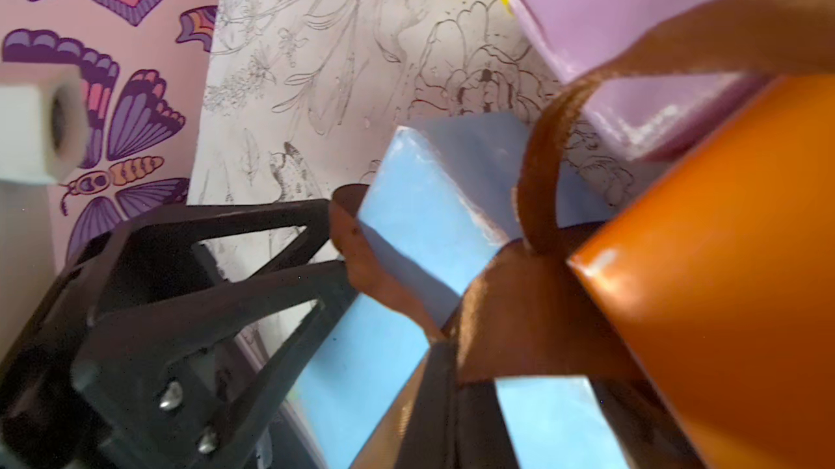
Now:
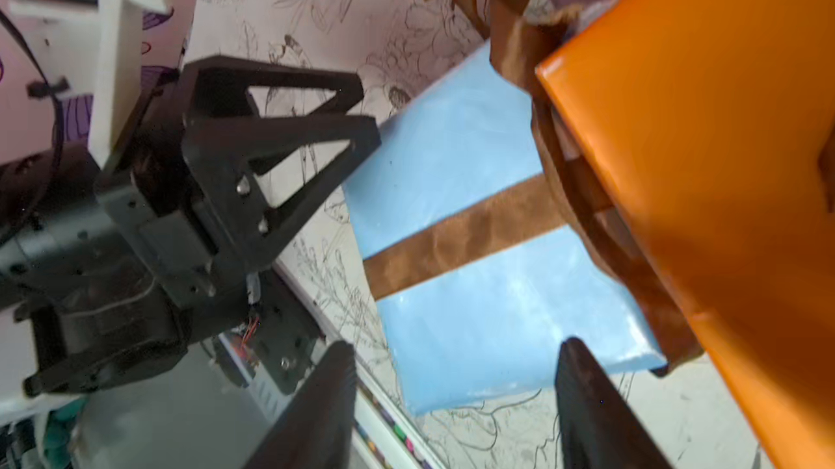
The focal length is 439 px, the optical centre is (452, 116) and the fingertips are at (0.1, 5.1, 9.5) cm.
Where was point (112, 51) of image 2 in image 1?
out of view
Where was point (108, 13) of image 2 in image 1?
out of view
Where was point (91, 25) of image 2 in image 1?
out of view
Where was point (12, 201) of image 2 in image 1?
out of view
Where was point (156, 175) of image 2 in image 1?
[52, 404]
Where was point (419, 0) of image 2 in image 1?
[419, 97]
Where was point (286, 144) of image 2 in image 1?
[226, 327]
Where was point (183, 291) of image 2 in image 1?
out of view
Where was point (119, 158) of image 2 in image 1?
out of view
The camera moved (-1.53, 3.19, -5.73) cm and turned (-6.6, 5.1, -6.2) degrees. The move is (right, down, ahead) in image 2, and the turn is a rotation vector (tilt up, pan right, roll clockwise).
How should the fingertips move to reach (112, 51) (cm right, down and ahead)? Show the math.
Match in image 1: out of view, so can't triangulate
Depth by eye ≈ 16.1 cm
Right of the camera ≈ -12.5 cm
Down from the camera ≈ -2.2 cm
From the fingertips = (right, down, depth) - fingertips = (-12.5, -2.2, 16.1) - (0.1, 5.1, 9.5) = (-12.6, -7.3, 6.6) cm
Between the fingers? no
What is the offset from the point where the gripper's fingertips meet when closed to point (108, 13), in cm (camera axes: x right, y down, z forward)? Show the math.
Match in image 1: out of view, so can't triangulate
Depth by eye ≈ 15.8 cm
Right of the camera ≈ -12.4 cm
Down from the camera ≈ -3.5 cm
From the fingertips = (right, down, depth) - fingertips = (-12.4, -3.5, 15.8) - (0.1, 5.1, 9.5) = (-12.5, -8.6, 6.3) cm
Between the fingers? no
